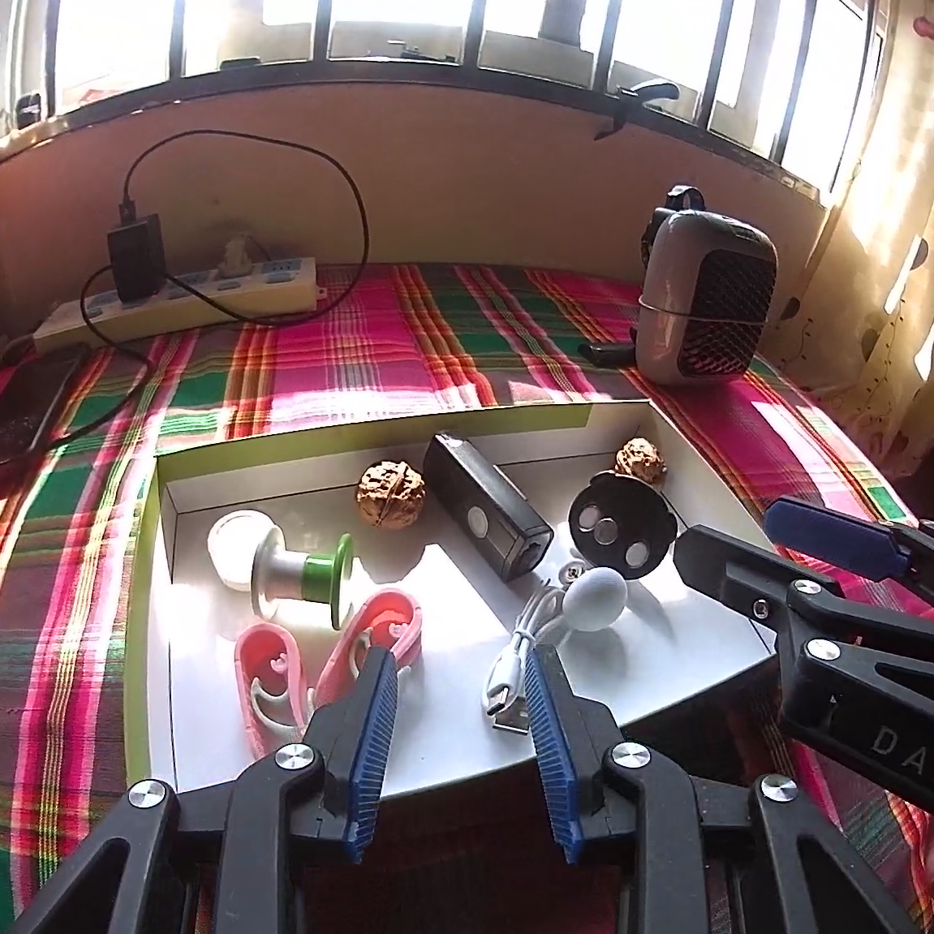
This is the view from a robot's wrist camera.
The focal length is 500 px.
> How far should the jaws open to grab the walnut at (393,490)? Answer in inches.
1.0 inches
